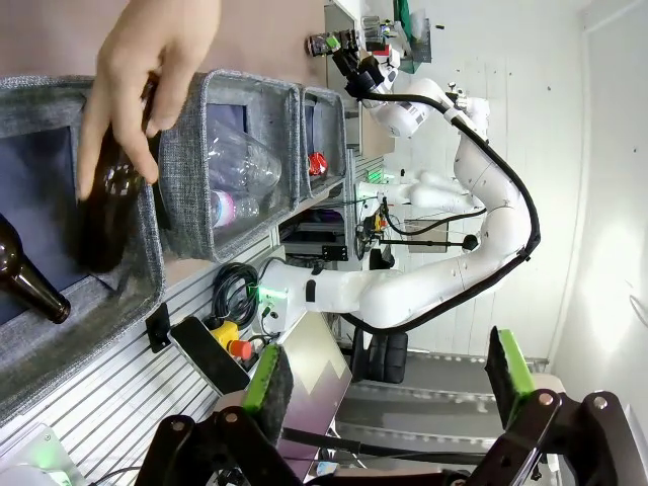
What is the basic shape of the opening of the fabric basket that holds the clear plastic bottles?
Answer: Roughly rectangular
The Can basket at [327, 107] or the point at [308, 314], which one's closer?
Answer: the Can basket at [327, 107]
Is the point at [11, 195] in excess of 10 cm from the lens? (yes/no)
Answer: yes
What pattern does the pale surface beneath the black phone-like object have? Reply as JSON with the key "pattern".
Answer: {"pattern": "parallel stripes"}
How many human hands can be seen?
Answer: One hand
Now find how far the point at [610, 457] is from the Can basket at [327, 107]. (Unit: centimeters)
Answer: 93.4 cm
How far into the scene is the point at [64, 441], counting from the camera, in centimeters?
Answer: 38.3 cm
